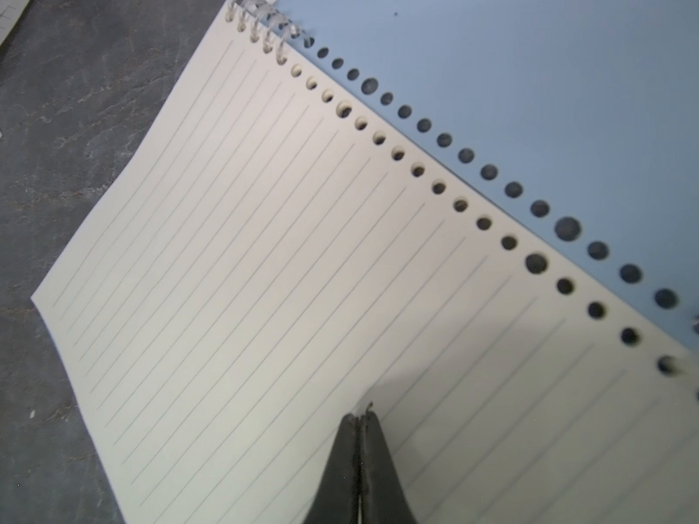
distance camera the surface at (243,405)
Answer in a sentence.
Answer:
The camera sees the surface at (243,405) at a depth of 106 mm.
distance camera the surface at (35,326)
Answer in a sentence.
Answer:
The camera sees the surface at (35,326) at a depth of 146 mm.
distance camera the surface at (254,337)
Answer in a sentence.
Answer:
The camera sees the surface at (254,337) at a depth of 108 mm.
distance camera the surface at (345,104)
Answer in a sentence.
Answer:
The camera sees the surface at (345,104) at a depth of 109 mm.
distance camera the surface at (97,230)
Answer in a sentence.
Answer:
The camera sees the surface at (97,230) at a depth of 142 mm.
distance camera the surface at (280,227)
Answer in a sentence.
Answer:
The camera sees the surface at (280,227) at a depth of 110 mm.
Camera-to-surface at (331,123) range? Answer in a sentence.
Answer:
The camera sees the surface at (331,123) at a depth of 109 mm.
